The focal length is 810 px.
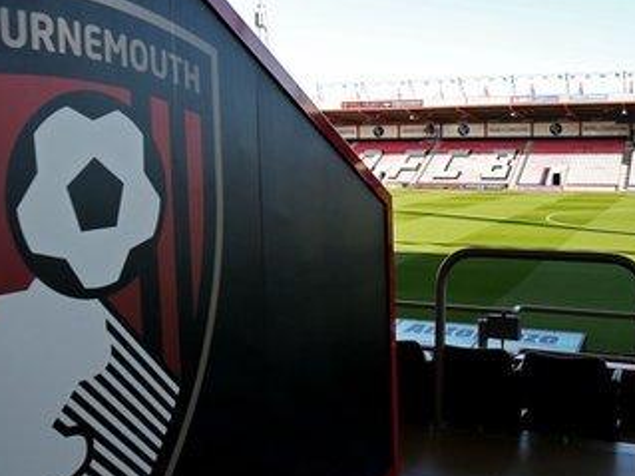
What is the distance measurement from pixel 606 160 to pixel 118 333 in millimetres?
47149

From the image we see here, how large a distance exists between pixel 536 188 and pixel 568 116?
8.41 metres

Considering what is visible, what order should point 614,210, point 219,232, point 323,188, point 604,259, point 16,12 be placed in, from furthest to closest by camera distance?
point 614,210, point 604,259, point 323,188, point 219,232, point 16,12

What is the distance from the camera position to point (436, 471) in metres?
4.21

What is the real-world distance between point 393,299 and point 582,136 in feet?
162

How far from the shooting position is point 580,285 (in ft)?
44.6

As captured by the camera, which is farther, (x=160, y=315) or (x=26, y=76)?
(x=160, y=315)

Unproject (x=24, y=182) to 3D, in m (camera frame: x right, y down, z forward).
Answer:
(-0.61, -0.12, 1.72)

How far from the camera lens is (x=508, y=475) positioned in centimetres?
414

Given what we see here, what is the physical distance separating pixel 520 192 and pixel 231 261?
127ft

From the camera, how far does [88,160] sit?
1.90 meters

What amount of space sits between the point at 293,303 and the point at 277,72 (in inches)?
32.1

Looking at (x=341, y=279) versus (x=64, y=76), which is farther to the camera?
(x=341, y=279)

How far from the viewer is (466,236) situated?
20.2 m

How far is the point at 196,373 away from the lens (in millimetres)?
2390

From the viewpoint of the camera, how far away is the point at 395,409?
13.3ft

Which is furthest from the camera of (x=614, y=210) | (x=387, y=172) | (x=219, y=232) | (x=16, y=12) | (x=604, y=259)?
(x=387, y=172)

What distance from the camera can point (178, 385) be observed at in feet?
7.58

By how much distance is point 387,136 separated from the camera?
182ft

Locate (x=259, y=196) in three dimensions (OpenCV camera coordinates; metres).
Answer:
(-0.19, -0.14, 2.69)

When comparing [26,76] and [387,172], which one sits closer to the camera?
[26,76]

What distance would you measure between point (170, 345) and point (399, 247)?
15707mm

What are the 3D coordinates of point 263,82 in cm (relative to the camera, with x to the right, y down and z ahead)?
(-18, -52, 272)
